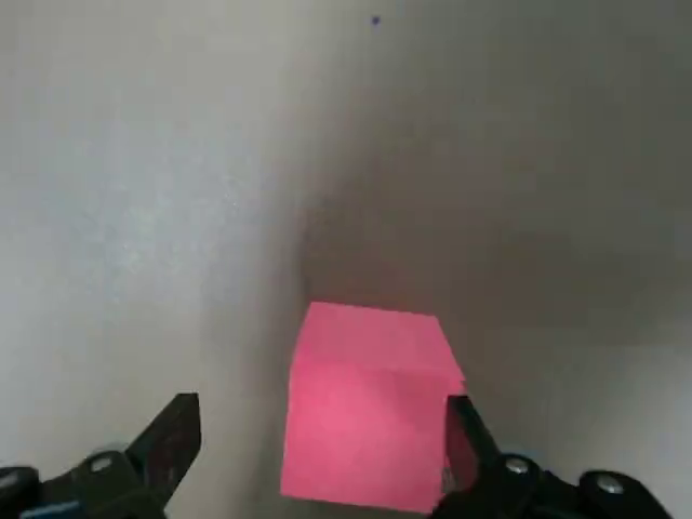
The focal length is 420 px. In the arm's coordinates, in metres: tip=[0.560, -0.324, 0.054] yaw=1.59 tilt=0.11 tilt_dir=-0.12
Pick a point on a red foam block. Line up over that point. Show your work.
Red foam block: at (370, 403)
Going straight down, the gripper lands at: (325, 401)
Error right in the image ~ 0.017 m
Error up in the image ~ 0.004 m
Image right, in the arm's axes = (cos(yaw), sin(yaw)) = (cos(1.59), sin(1.59)) = (-0.019, 1.000)
Image up, in the arm's axes = (-sin(yaw), cos(yaw)) = (-1.000, -0.019)
Move = error right * image right + error up * image up = 0.017 * (-0.019, 1.000) + 0.004 * (-1.000, -0.019) = (-0.004, 0.017) m
New position = tip + move = (0.560, -0.324) + (-0.004, 0.017) = (0.556, -0.307) m
Length of the move = sqrt((-0.004)**2 + 0.017**2) = 0.017 m
Lined up before the move (within 0.02 m)? 0.017 < 0.02, so yes
